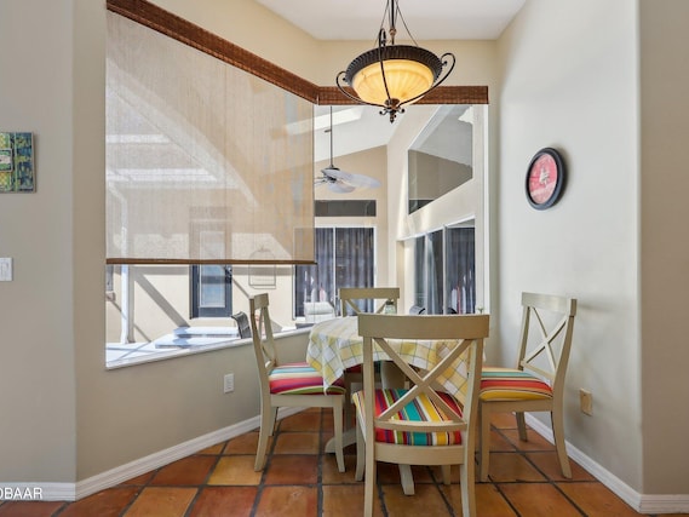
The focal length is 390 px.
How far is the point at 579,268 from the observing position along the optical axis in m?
2.34

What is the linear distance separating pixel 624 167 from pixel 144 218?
257cm

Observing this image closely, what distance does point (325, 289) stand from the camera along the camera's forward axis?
406 cm

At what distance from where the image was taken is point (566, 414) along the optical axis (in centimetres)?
244

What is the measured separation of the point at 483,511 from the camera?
188 cm

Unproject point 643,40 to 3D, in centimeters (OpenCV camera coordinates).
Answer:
(139, -102, 189)

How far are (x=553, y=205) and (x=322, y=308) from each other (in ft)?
7.23

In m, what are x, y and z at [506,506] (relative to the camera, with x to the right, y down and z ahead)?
(0.77, 1.19, 1.91)

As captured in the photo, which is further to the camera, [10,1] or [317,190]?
[317,190]

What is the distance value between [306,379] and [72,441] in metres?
1.20

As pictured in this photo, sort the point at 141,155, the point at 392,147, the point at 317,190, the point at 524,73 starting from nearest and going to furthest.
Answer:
the point at 141,155, the point at 524,73, the point at 317,190, the point at 392,147

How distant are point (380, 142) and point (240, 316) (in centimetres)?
295

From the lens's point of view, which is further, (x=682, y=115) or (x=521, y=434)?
(x=521, y=434)

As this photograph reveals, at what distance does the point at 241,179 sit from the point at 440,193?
2.42m

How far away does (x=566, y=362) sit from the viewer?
2168 millimetres

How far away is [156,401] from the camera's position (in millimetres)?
2244

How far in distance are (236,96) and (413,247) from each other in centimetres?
327

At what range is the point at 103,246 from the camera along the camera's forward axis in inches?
80.0

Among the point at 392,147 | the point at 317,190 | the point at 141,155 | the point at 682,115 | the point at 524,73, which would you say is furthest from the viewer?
the point at 392,147

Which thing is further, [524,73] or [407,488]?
[524,73]

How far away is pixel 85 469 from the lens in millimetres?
1949

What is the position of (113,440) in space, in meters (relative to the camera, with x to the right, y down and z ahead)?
(-1.23, 0.96, 2.05)

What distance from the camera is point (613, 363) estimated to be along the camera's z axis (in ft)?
6.79
